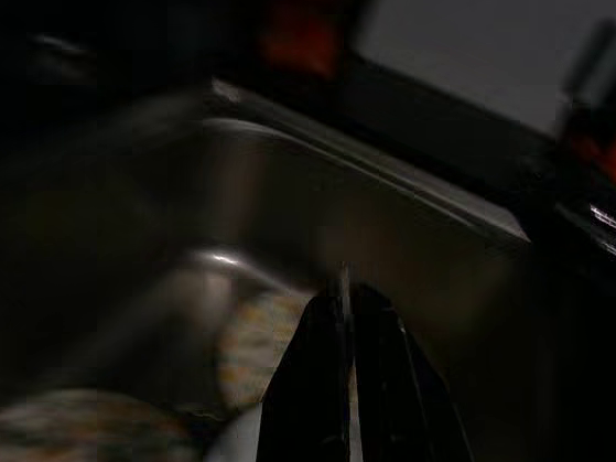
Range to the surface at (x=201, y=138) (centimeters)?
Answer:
That's 41.7 centimeters.
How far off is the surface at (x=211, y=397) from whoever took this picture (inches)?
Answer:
About 15.8 inches.
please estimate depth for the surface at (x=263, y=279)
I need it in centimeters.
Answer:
The camera is 51.1 centimeters from the surface at (x=263, y=279).
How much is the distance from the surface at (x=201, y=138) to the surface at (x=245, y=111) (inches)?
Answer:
The distance is about 2.1 inches.
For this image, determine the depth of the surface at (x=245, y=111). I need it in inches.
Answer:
Close to 17.4 inches.
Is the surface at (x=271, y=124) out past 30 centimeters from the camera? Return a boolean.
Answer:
true
